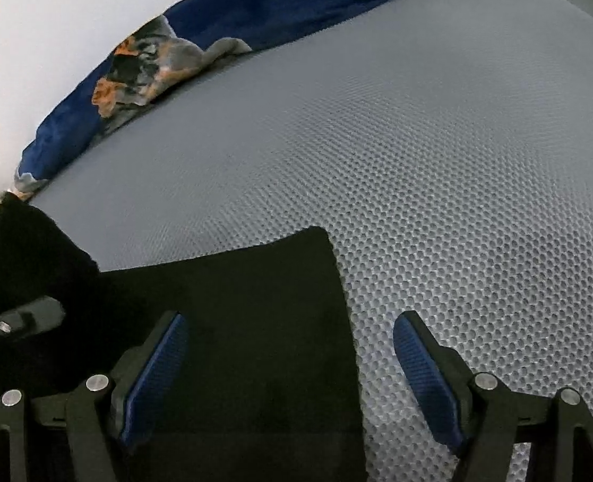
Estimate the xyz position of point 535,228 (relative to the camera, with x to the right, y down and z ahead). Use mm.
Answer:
(149, -5, 162)

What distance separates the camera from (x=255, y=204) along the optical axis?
0.868 feet

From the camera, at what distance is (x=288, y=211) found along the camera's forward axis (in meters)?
0.247

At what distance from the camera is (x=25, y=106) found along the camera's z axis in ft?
1.622

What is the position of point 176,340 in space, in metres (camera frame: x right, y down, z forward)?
(-0.040, 0.034, 0.101)

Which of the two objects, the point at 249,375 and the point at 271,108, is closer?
the point at 249,375

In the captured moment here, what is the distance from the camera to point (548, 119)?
191mm

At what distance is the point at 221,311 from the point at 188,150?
8.84 inches

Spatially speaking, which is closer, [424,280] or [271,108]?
[424,280]

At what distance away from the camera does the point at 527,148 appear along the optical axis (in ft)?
0.618

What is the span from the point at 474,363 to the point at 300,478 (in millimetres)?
110

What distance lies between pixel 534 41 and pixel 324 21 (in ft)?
0.946

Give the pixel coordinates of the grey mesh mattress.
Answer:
[503,187]

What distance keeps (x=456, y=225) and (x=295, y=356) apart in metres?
0.127

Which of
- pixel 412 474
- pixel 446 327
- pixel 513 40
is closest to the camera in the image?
pixel 412 474

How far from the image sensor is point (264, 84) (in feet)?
1.209

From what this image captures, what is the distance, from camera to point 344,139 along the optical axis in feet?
0.867

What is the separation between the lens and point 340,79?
1.025 ft
